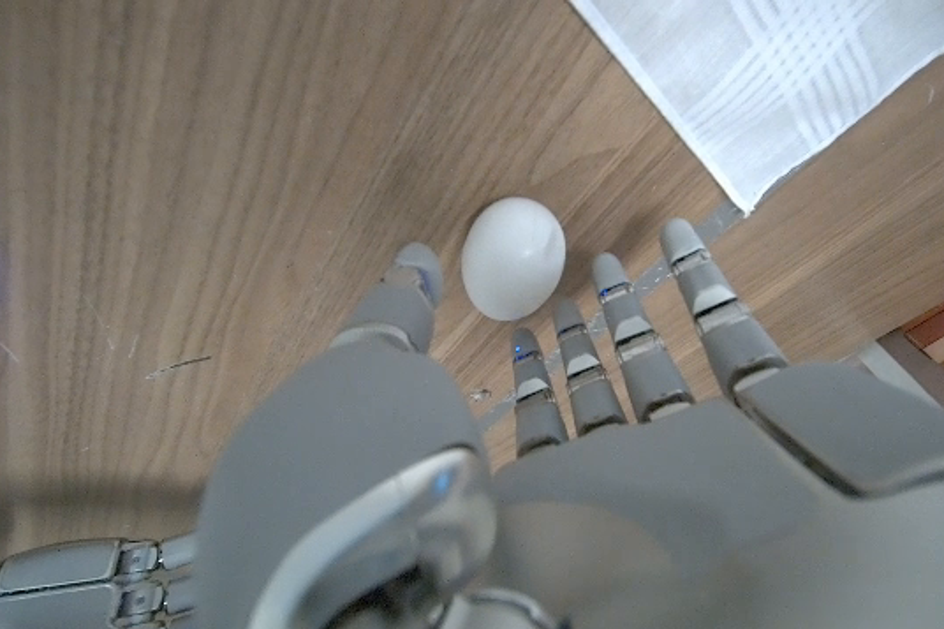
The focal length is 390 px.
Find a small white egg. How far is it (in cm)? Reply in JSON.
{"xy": [513, 258], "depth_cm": 15.5}
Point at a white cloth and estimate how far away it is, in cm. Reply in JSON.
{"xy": [759, 71], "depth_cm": 15.5}
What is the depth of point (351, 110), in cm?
13.7
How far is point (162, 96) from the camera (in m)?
0.124
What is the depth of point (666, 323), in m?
0.270
